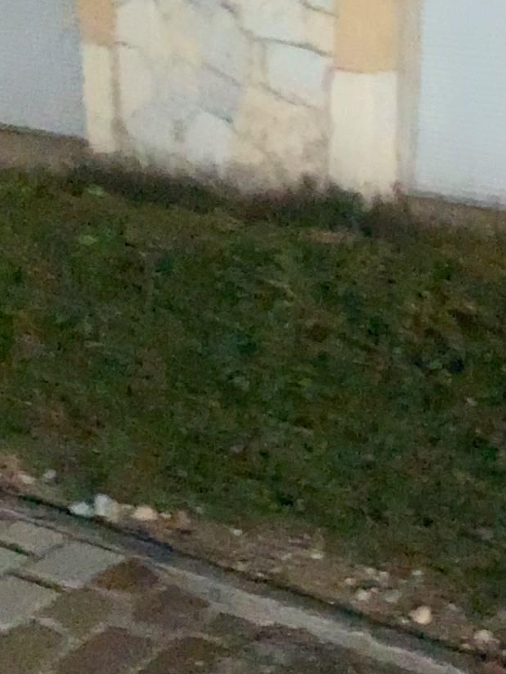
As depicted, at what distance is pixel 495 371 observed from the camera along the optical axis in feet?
7.95

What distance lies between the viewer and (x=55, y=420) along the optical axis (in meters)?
3.33

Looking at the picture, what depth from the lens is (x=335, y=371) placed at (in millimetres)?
2674

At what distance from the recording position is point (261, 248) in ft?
9.29

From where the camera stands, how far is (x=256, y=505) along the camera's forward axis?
294 cm

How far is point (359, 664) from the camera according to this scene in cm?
262

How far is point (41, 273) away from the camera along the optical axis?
3243mm

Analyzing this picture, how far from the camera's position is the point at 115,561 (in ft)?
10.1
